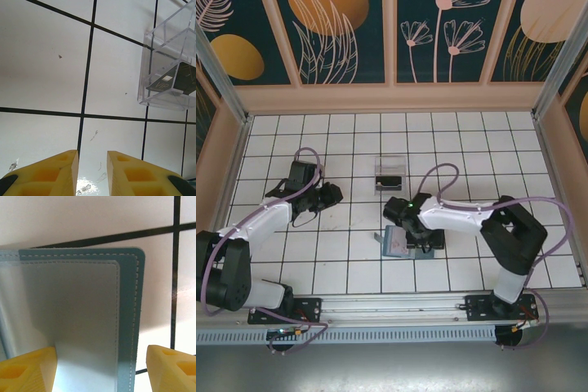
Measured left/right from the fingertips, the dark card located at (191, 77) sits 0.127 meters right.
Along the tool axis, the dark card located at (191, 77) sits beyond the tool tip by 0.128 meters.
In the tool frame, the dark card located at (191, 77)'s up/down displacement from the approach line is 0.005 meters up.
